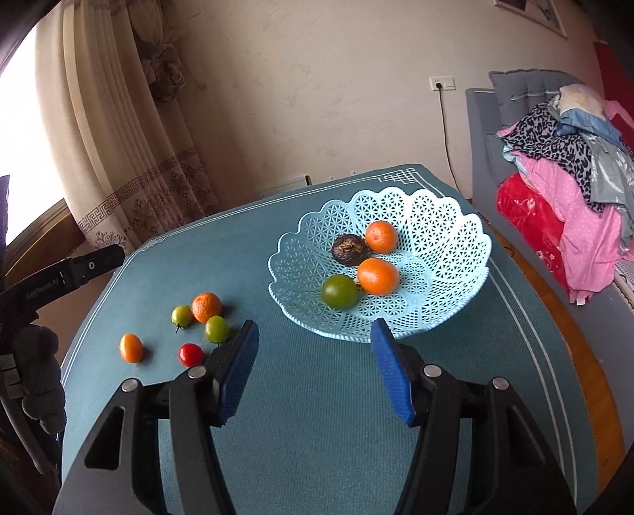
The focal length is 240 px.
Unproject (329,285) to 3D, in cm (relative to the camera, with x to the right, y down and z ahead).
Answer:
(1.4, 2.3, 23.2)

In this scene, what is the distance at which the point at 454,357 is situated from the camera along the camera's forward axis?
0.555 ft

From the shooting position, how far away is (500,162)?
1050 millimetres

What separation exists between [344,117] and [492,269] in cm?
129.2

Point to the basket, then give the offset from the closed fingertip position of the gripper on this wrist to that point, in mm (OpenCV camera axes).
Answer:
(448, 222), offset (150, -81, 114)

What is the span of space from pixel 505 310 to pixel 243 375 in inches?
9.27

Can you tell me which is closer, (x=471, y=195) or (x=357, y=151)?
(x=357, y=151)

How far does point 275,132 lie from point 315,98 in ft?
1.004

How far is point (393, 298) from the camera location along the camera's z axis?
0.765 ft

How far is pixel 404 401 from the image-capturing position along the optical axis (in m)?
0.067

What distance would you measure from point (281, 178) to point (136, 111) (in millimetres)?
946

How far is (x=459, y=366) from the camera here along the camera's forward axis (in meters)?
0.162

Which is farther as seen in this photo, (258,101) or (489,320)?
(258,101)

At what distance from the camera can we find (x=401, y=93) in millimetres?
1110

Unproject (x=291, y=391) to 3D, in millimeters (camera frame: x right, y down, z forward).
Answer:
(-20, 114, 191)

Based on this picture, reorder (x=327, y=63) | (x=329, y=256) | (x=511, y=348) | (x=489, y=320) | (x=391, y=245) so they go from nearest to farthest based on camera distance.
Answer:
1. (x=511, y=348)
2. (x=489, y=320)
3. (x=391, y=245)
4. (x=329, y=256)
5. (x=327, y=63)

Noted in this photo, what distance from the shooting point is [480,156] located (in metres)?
1.193

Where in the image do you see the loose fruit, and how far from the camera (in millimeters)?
(206, 307), 267 millimeters

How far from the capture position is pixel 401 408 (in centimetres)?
6.8
